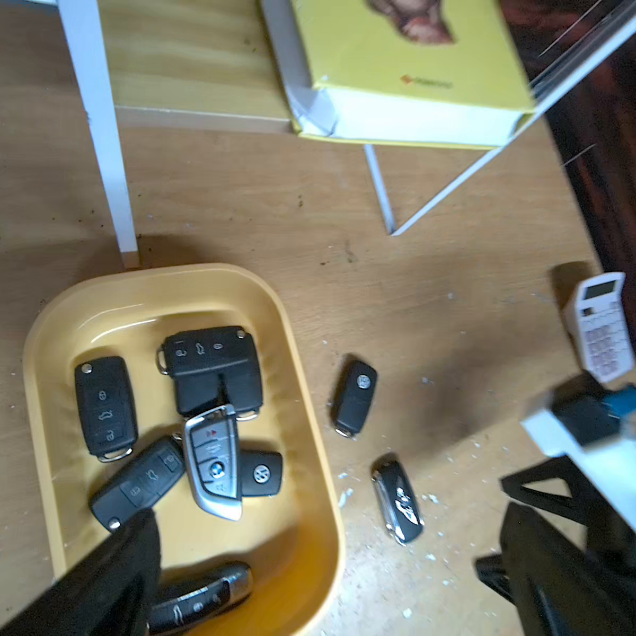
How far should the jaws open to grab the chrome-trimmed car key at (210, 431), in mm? Around 37 millimetres across.
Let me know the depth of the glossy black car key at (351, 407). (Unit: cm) Maybe 34.1 centimetres.
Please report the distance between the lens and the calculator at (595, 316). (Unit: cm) It's about 53.3 centimetres away.
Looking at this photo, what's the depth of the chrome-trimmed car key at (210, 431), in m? Somewhere near 0.270 metres.
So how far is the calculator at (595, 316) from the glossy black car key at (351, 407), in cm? Around 43.1 centimetres, point to point.
